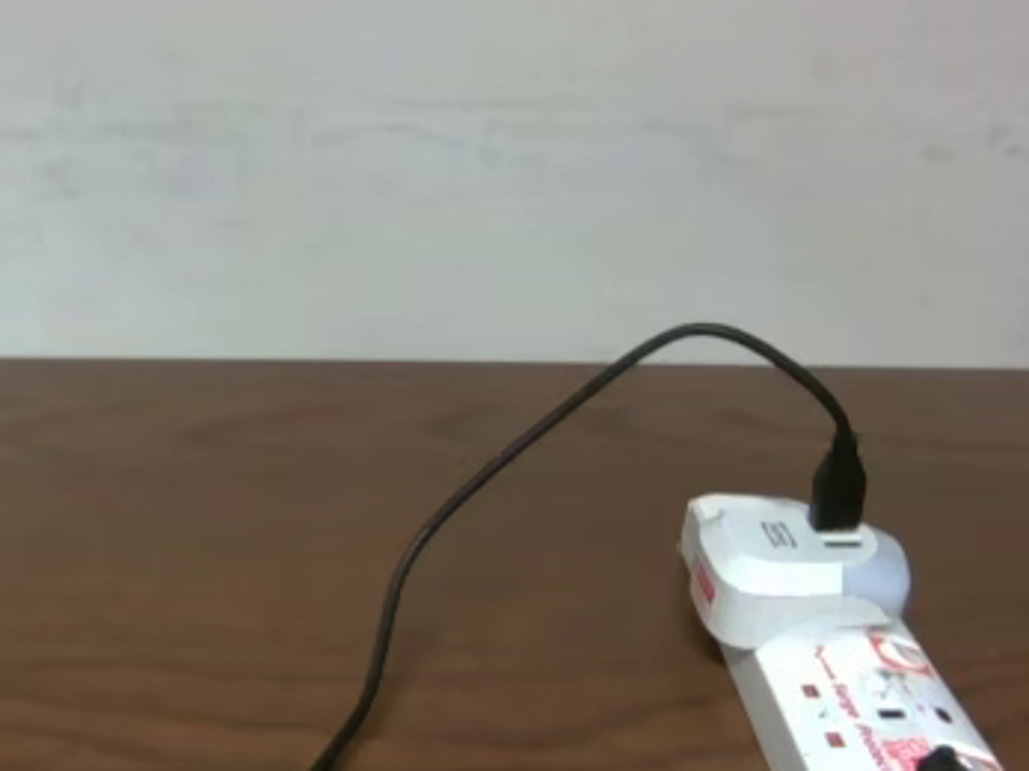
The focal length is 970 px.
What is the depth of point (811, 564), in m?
0.31
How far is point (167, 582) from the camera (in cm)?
41.4
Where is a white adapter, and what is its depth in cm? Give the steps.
Position in the image: (799, 591)
Edges: (763, 746), (932, 673)
Span in the image = sqrt((932 - 763)^2 + (746 - 673)^2) = 184 px
Actual span: about 5.9 cm
Depth = focal length * actual span / span in the image = 970 * 5.9 / 184 = 31.1 cm
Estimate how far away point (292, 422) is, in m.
0.54
